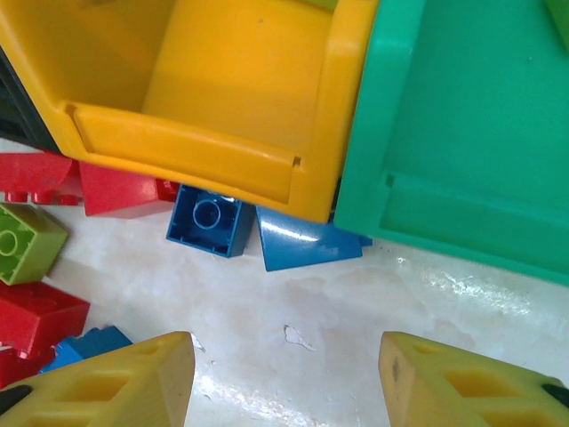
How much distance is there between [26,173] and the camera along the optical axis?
0.166 m

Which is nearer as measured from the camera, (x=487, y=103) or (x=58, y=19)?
(x=58, y=19)

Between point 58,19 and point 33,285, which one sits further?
point 33,285

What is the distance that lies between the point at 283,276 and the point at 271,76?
96 mm

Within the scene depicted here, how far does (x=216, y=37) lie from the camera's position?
175 millimetres

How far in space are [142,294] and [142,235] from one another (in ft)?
0.104

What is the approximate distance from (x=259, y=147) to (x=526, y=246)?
92 mm

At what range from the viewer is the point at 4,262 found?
18.1cm

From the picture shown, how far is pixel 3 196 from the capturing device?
207mm

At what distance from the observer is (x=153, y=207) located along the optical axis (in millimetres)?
166

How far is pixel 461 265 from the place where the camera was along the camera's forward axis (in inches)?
6.06

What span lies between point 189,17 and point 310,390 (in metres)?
0.195

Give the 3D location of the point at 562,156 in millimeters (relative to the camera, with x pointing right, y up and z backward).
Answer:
(114, 25, -141)

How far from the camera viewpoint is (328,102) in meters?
0.095

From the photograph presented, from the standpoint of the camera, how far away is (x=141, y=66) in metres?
0.169

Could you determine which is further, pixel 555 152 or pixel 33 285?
pixel 33 285

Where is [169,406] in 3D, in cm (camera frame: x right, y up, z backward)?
(-2.5, -4.1, -7.5)
